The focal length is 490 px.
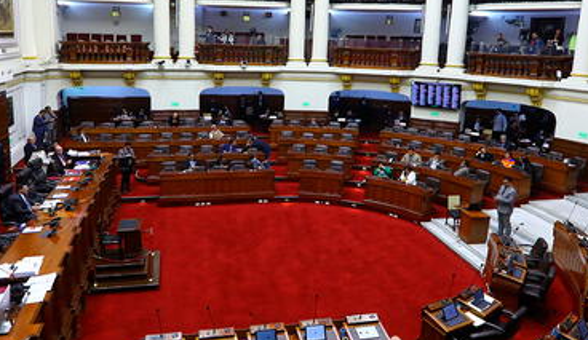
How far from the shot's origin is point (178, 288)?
9475 mm

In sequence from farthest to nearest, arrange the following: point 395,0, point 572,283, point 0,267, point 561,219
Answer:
1. point 395,0
2. point 561,219
3. point 572,283
4. point 0,267

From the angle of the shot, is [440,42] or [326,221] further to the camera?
[440,42]

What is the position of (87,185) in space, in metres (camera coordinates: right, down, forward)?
(-4.62, 0.33, 11.49)

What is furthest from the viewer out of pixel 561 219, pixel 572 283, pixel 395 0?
pixel 395 0

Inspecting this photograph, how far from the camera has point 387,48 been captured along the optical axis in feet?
65.6

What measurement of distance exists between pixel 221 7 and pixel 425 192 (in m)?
13.8

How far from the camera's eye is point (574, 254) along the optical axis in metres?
9.25

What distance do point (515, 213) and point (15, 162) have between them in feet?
50.6

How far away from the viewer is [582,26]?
1473 cm

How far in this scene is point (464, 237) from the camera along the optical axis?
1140 cm

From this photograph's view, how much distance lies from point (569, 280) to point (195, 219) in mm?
8591

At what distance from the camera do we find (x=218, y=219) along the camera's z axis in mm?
12918

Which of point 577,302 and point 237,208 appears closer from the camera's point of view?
point 577,302

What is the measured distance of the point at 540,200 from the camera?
13900 millimetres

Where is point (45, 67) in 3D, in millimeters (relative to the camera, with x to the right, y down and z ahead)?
(-9284, -3879, 18962)

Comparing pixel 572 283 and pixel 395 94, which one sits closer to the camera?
pixel 572 283

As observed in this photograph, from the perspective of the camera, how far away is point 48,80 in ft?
64.7

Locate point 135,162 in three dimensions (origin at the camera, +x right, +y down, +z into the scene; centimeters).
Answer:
(-483, -28, 1550)

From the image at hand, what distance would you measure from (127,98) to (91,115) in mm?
1666

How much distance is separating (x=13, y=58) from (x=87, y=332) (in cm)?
1301

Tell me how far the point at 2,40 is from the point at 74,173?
7.12 metres

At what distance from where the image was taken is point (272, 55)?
825 inches
